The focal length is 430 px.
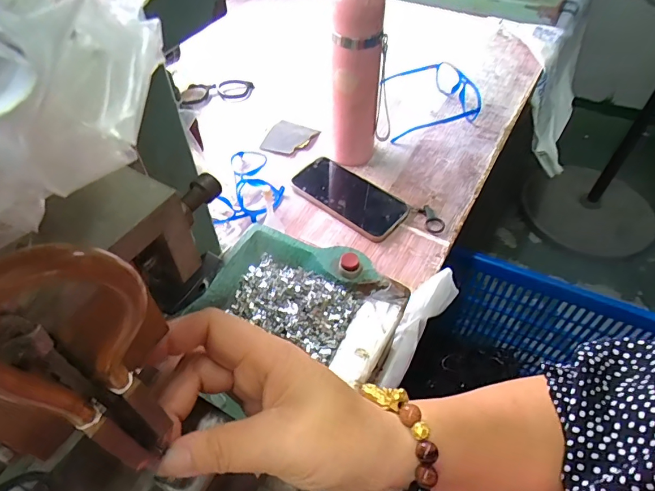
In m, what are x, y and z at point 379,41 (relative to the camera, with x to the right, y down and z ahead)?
(0.061, -0.243, 0.516)

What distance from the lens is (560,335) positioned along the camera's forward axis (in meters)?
1.04

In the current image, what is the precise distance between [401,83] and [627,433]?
0.62m

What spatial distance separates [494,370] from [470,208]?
1.898ft

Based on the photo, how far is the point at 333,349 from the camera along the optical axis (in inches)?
15.68

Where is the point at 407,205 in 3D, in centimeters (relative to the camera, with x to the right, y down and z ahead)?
(10.8, -5.5, 58.9)

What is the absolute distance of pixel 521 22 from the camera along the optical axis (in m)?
0.92

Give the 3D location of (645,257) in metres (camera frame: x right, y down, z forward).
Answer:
(1.063, 0.041, 1.454)

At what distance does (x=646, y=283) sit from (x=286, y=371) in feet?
5.26

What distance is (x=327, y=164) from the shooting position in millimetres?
640

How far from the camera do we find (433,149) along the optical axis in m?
0.67

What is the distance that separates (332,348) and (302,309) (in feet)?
0.16

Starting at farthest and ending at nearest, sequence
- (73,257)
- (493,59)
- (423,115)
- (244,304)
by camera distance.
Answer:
1. (493,59)
2. (423,115)
3. (244,304)
4. (73,257)

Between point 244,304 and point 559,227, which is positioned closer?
point 244,304

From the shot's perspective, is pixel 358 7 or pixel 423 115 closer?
pixel 358 7

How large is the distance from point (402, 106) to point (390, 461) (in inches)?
25.16

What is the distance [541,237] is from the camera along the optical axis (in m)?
1.53

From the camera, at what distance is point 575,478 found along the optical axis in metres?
0.27

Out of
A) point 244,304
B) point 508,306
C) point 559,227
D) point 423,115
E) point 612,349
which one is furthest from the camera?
point 559,227

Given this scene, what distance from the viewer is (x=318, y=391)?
217 mm

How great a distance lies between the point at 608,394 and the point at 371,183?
1.307 ft

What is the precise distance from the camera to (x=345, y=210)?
582mm

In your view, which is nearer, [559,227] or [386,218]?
[386,218]
